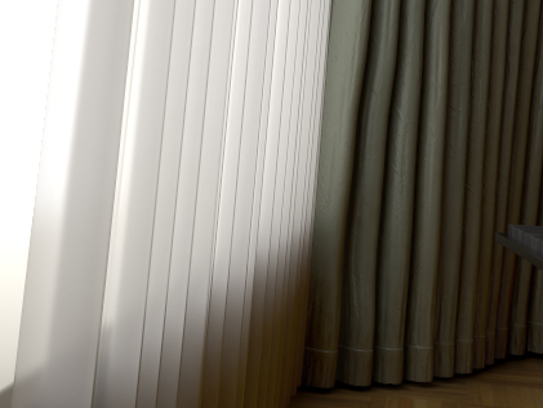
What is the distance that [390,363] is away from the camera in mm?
3284

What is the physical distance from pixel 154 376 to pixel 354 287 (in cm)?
185

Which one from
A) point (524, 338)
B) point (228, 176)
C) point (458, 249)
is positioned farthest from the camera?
point (524, 338)

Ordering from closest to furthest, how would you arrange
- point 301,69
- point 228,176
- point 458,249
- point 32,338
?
point 32,338, point 228,176, point 301,69, point 458,249

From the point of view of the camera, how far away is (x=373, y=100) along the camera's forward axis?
320 centimetres

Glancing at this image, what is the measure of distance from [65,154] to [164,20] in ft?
0.86

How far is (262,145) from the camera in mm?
2085

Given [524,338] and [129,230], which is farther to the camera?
[524,338]

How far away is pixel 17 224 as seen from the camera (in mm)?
2466

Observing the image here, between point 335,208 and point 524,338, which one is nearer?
point 335,208

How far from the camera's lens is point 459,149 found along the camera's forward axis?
3.36m

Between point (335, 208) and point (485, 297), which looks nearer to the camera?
point (335, 208)

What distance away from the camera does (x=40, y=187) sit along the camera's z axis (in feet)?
3.47

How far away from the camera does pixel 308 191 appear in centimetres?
297

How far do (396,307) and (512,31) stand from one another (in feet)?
3.11

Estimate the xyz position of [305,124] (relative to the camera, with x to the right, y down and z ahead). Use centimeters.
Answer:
(8, -19, 274)

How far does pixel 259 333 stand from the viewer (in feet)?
7.73

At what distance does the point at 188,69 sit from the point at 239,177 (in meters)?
0.58

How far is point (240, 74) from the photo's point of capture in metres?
1.87

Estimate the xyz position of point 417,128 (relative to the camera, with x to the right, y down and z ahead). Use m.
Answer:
(0.42, -0.21, 3.26)

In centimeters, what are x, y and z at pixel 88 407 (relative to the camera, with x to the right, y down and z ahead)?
(-17, 19, 116)

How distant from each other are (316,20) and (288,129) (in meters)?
0.42

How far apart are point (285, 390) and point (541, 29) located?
1568mm
